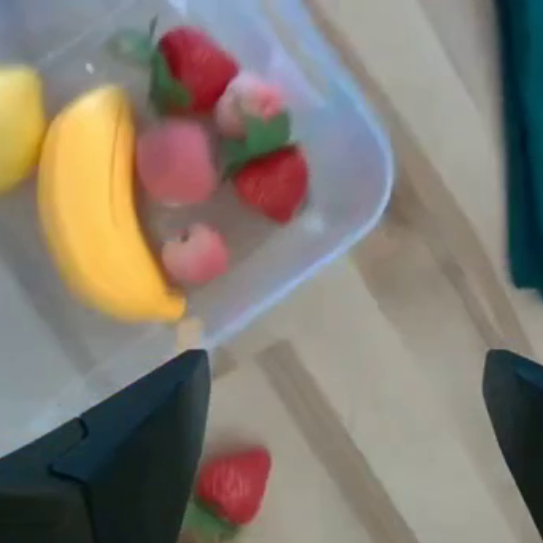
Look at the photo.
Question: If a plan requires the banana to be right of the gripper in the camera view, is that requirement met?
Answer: No.

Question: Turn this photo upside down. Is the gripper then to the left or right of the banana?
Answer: Left.

